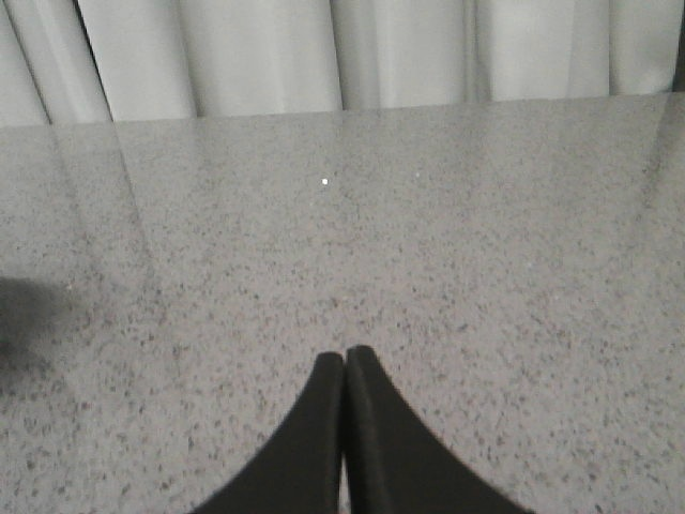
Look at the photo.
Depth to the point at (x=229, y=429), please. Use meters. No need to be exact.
0.20
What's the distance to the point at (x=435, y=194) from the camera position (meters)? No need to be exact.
0.38
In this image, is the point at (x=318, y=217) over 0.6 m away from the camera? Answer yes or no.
no
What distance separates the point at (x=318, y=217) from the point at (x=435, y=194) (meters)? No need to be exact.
0.09
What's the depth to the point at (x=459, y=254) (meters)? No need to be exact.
0.30
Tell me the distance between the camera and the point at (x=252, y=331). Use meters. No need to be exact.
0.25
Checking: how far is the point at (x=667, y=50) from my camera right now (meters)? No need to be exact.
0.56
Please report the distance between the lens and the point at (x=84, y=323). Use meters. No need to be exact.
0.27
